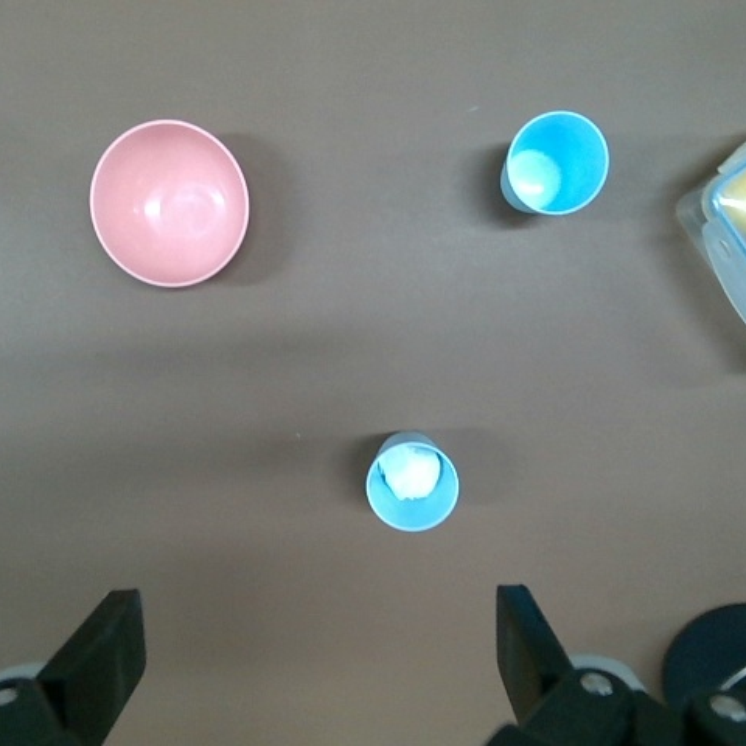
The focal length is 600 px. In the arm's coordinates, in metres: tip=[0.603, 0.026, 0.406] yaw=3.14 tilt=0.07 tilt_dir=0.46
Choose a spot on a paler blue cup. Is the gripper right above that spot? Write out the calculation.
Paler blue cup: pixel (412, 484)
Spot straight below the gripper: (371, 375)
Gap right in the image ~ 0.038 m
Gap up in the image ~ -0.098 m
Image right, in the arm's axes = (cos(yaw), sin(yaw)) = (cos(3.14), sin(3.14)) = (-1.000, 0.002)
Image up, in the arm's axes = (-sin(yaw), cos(yaw)) = (-0.002, -1.000)
Move = gap right * image right + gap up * image up = 0.038 * (-1.000, 0.002) + (-0.098) * (-0.002, -1.000) = (-0.038, 0.098) m
New position = tip + move = (0.603, 0.026) + (-0.038, 0.098) = (0.565, 0.124) m
Length of the move = sqrt((-0.038)**2 + 0.098**2) = 0.105 m
Lined up (within 0.02 m)? 0.105 >= 0.02, so no
